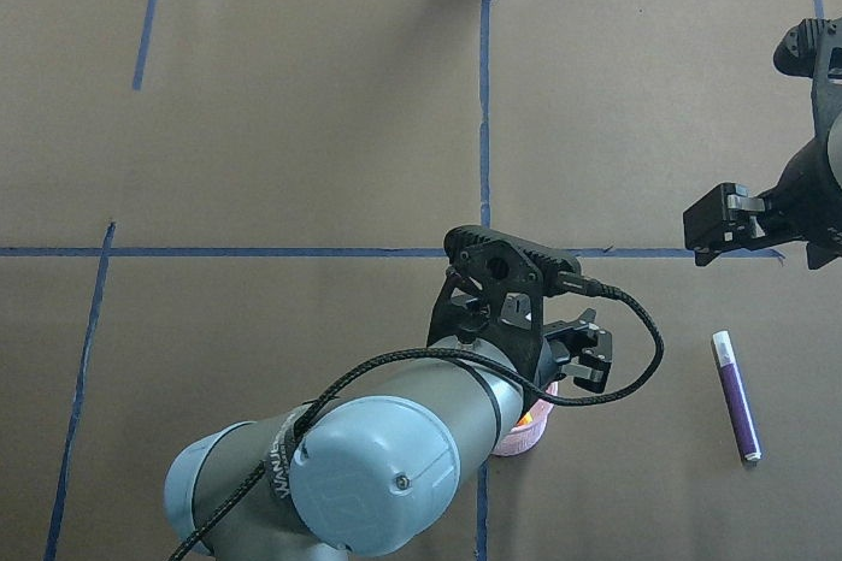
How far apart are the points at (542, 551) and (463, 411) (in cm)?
36.5
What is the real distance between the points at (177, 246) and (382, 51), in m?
0.329
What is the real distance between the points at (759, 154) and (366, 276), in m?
0.456
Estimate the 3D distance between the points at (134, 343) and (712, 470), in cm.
59.3
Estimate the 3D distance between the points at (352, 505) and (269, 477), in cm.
6.9
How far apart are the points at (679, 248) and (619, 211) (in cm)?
7.8
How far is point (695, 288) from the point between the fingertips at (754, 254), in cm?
23.7
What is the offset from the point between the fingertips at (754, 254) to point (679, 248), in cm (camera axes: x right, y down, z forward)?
-0.6, -3.6, 25.0
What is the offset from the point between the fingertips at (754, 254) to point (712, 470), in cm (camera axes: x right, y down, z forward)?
0.9, 19.0, 16.7
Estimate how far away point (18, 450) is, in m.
0.818
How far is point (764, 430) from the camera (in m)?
0.830
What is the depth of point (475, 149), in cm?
94.2
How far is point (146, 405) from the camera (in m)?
0.831
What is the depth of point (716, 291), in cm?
88.5
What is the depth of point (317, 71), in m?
0.981
